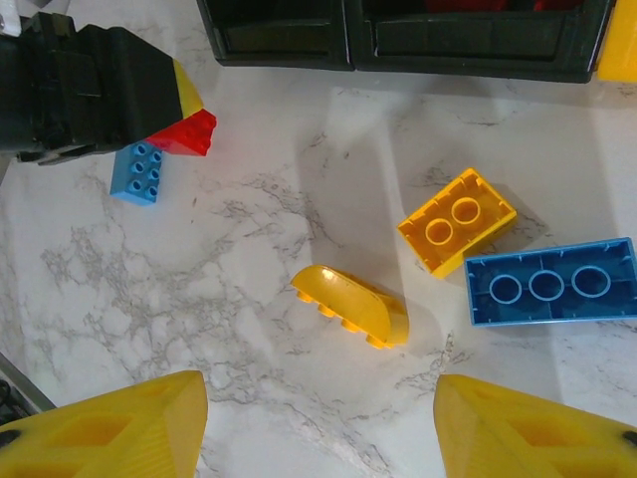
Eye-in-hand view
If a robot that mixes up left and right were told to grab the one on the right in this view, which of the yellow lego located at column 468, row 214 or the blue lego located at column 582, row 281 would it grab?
the yellow lego

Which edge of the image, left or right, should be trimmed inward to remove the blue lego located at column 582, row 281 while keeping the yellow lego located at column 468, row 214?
right

